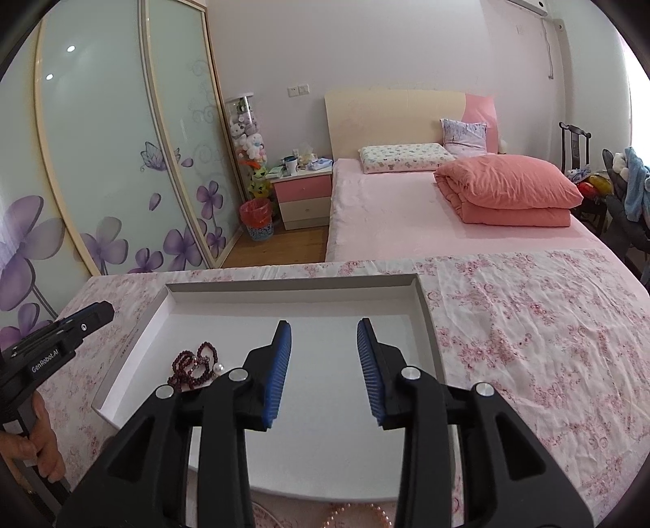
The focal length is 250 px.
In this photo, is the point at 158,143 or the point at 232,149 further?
the point at 232,149

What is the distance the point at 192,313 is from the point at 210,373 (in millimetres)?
111

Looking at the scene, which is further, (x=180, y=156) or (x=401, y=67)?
(x=401, y=67)

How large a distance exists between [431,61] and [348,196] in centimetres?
152.6

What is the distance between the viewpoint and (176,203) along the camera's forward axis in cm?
134.4

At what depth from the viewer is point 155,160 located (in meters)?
1.132

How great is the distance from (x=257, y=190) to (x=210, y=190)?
0.434m

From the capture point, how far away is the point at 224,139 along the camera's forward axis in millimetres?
1885

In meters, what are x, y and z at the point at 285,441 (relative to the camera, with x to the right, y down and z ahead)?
(-0.031, 0.141, 0.161)

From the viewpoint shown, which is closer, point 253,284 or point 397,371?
point 397,371

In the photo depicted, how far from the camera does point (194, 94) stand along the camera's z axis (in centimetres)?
138.3

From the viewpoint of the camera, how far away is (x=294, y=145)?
200.2 centimetres

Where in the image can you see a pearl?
[219,368]

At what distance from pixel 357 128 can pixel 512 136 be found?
1.570 m

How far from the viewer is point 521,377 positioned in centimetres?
15.9

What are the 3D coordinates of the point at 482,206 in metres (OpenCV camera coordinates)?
(0.660, -0.240, 0.884)

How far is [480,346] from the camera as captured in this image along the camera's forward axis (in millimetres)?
201

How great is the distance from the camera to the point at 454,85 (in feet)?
5.006
